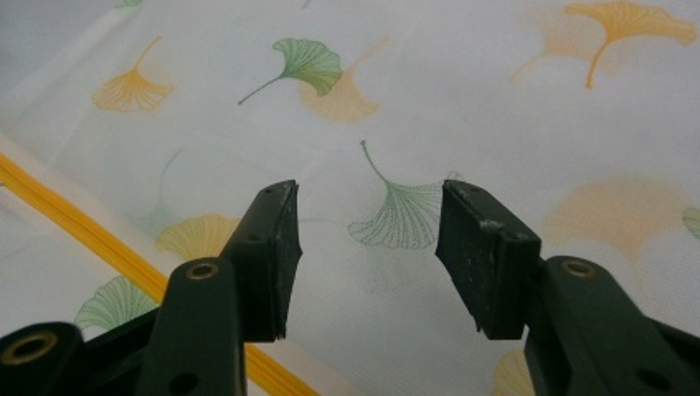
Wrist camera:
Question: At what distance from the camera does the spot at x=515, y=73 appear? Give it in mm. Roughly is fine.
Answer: 176 mm

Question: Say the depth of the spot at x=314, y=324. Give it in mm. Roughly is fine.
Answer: 144 mm

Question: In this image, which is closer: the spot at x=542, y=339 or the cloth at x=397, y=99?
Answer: the spot at x=542, y=339

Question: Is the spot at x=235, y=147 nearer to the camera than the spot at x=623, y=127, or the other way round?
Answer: the spot at x=623, y=127

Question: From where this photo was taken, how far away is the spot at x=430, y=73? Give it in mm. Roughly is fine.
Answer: 186 mm

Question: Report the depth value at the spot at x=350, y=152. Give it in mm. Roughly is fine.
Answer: 175 mm

